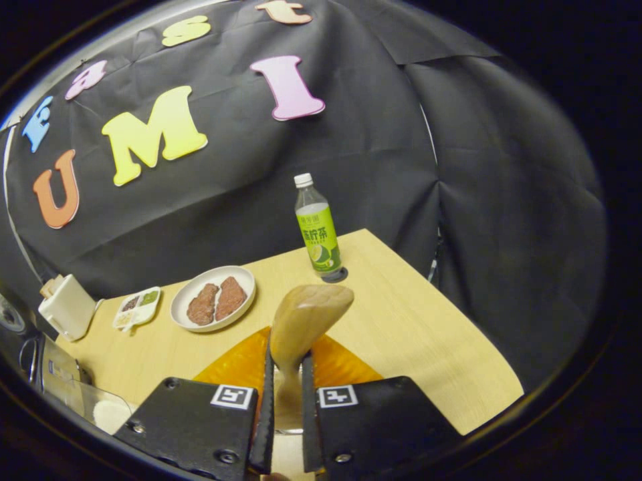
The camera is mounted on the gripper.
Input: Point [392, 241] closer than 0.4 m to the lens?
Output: No
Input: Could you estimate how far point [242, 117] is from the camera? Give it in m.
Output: I'd say 0.523 m.
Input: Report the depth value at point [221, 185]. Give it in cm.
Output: It's 58.0 cm away.
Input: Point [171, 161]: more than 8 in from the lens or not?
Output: Yes
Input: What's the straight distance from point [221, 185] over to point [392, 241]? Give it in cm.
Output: 64.0 cm or so.
